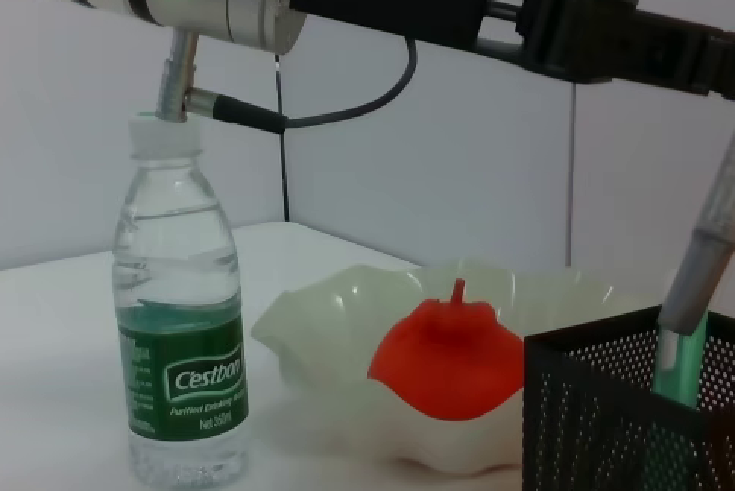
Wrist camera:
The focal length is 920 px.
Query: Would a person facing the camera see the orange at <447, 357> to the left of the bottle at <178, 336>?
Result: yes
Query: Using column numbers that increase to the right, is the column of the orange at <447, 357> the smaller number compared with the bottle at <178, 336>?
Result: no
